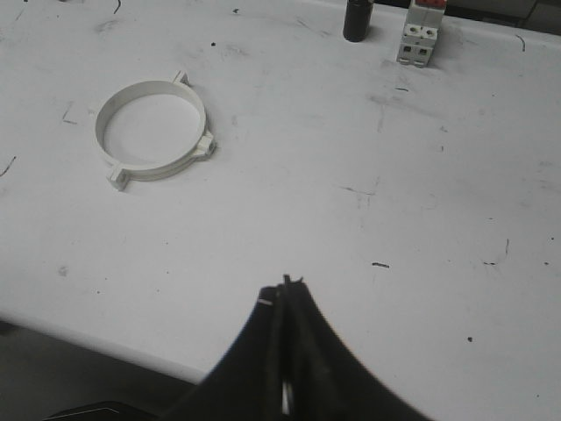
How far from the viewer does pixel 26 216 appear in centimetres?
43.2

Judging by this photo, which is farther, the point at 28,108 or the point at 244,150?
the point at 28,108

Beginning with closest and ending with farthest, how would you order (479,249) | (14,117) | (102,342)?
(102,342) < (479,249) < (14,117)

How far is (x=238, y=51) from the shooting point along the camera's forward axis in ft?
1.740

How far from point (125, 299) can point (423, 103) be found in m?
0.368

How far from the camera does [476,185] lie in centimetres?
43.2

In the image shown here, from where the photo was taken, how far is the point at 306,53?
524 millimetres

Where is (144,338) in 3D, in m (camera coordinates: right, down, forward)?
(-0.114, 0.118, 0.371)

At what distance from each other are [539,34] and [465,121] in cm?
17.2

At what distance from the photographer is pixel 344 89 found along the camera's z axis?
49.5 centimetres

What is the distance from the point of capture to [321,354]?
79 millimetres

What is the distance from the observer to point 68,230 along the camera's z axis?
16.65 inches

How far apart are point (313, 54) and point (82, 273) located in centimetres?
35.1

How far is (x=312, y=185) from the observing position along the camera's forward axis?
0.437 m

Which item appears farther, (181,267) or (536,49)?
(536,49)

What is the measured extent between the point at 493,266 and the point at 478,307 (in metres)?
0.043

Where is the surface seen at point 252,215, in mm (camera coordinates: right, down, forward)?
(-25, 15, 424)

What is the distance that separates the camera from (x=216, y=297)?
0.386 meters

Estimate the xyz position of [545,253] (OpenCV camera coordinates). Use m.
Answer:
(0.244, 0.049, 0.397)

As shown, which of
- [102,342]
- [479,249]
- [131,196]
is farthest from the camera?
[131,196]

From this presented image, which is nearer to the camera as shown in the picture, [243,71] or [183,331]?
[183,331]

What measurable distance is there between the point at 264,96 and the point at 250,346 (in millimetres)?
438

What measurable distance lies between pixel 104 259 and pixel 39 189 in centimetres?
11.3
